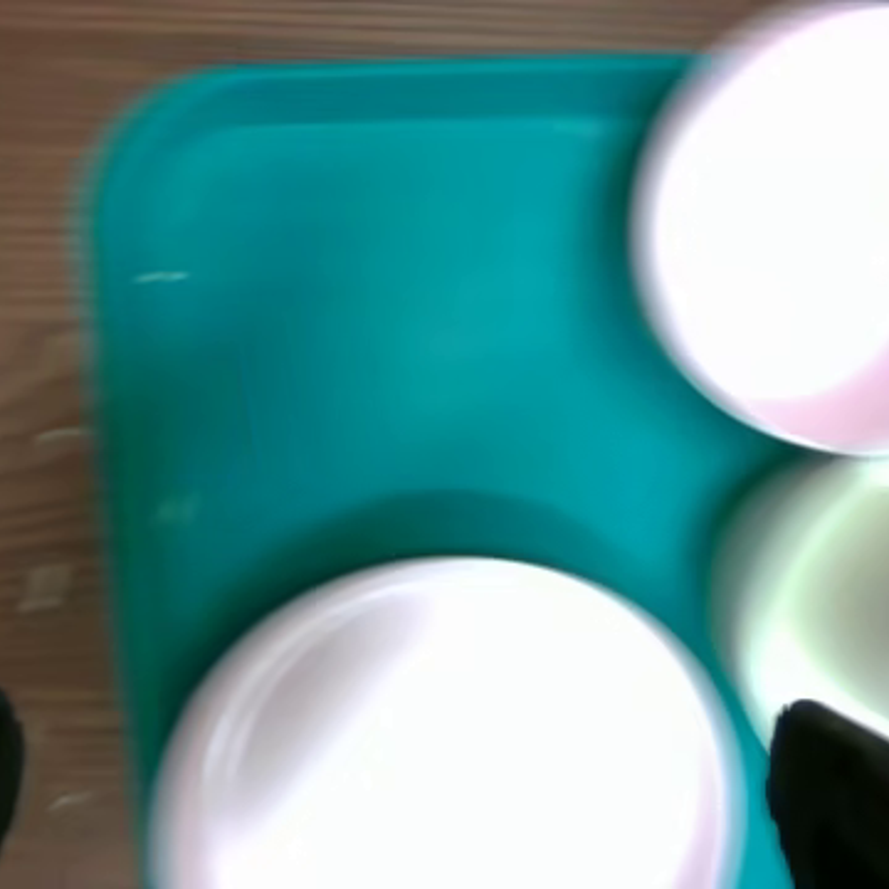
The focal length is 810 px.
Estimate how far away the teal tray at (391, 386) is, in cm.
27.0
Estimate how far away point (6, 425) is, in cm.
25.4
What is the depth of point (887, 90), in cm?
21.4
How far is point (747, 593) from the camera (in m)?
0.24
